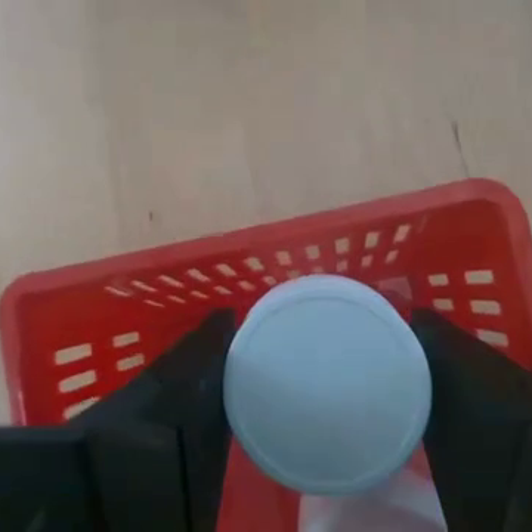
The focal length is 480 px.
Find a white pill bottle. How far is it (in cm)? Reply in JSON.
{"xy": [328, 386], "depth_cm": 6.9}
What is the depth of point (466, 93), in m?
0.145
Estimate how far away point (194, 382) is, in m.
0.074
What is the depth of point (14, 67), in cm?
16.2
